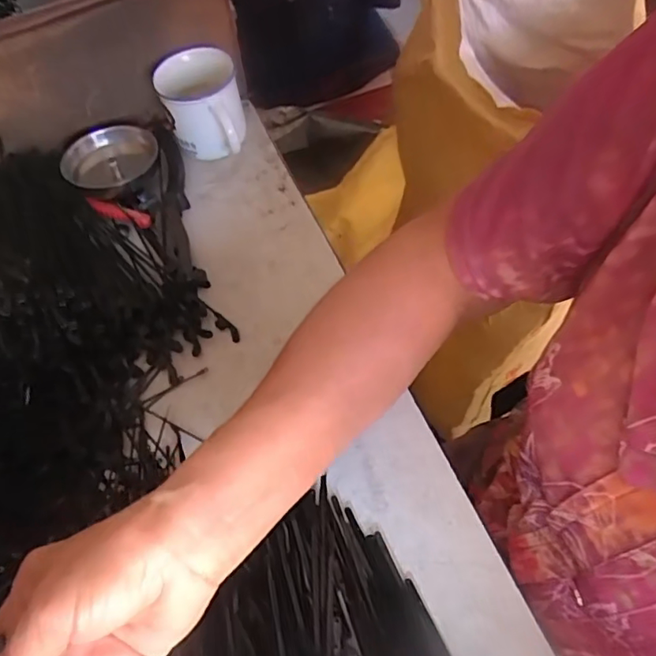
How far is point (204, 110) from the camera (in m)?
0.443
